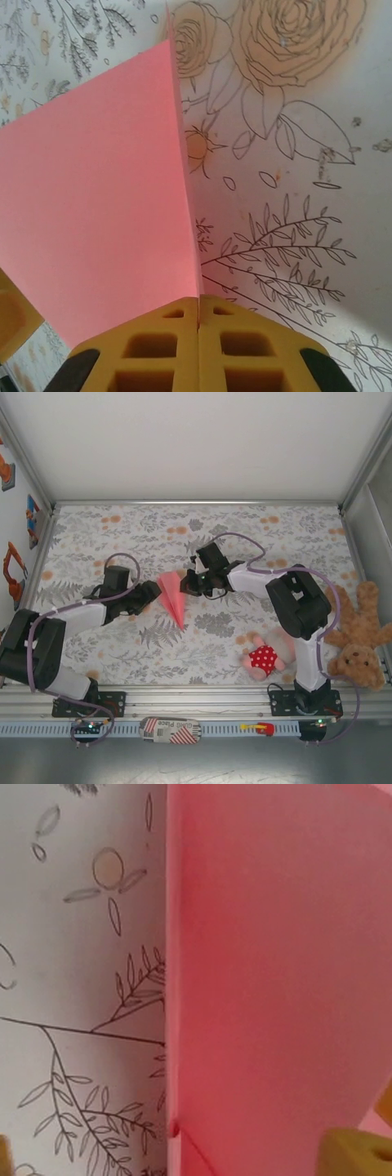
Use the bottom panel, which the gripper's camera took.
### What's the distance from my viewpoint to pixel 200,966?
~137mm.

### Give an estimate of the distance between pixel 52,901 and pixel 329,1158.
~74mm.

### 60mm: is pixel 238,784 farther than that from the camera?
Yes.

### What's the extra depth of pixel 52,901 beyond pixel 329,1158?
~23mm.

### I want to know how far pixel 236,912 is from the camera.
~124mm.

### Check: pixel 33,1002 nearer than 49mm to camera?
No.

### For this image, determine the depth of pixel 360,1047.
~106mm.

